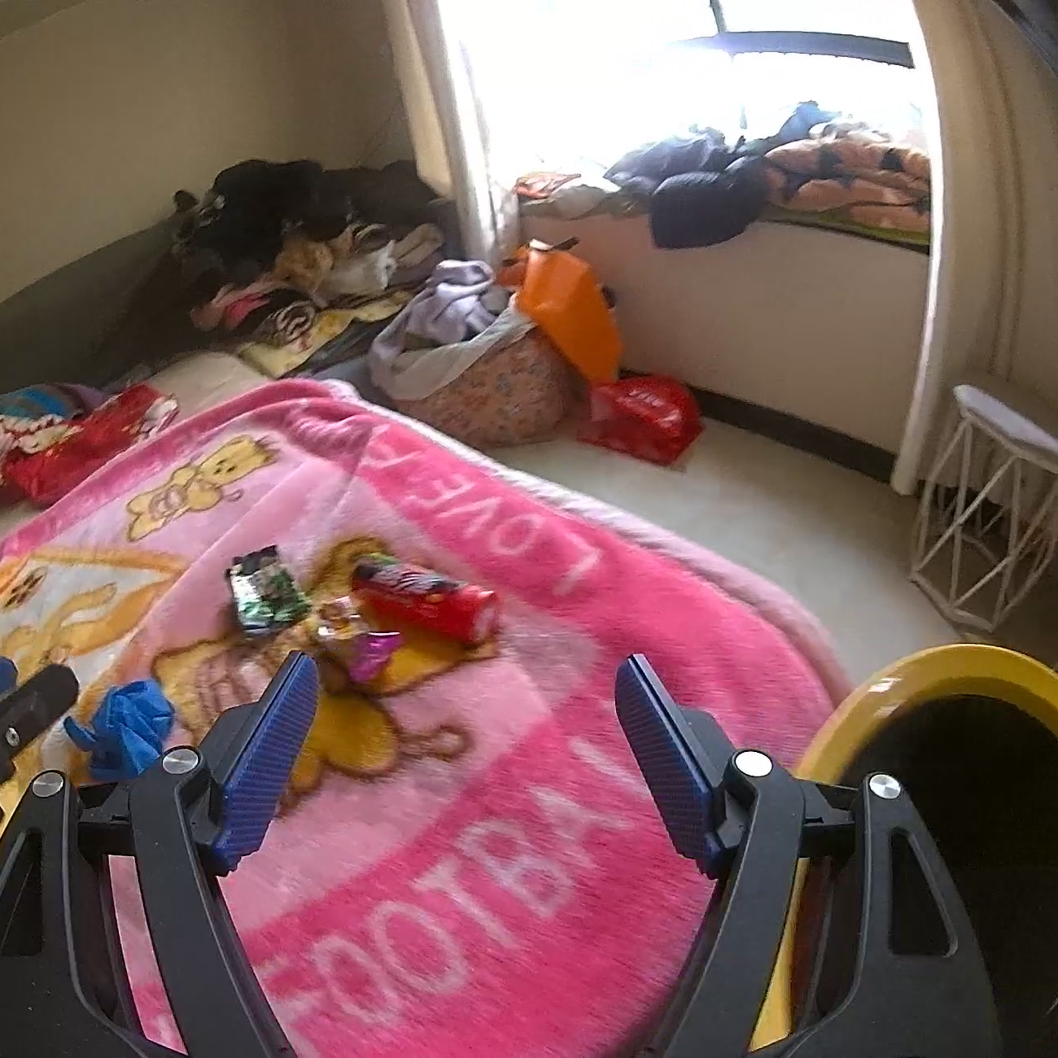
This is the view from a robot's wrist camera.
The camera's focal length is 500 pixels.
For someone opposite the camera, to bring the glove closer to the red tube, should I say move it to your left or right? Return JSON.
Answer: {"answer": "left"}
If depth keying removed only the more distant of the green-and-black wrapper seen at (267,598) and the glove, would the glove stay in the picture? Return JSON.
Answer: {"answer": "yes"}
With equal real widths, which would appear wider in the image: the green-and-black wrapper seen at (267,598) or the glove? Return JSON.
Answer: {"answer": "the glove"}
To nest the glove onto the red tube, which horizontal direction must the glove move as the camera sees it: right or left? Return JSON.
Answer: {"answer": "right"}
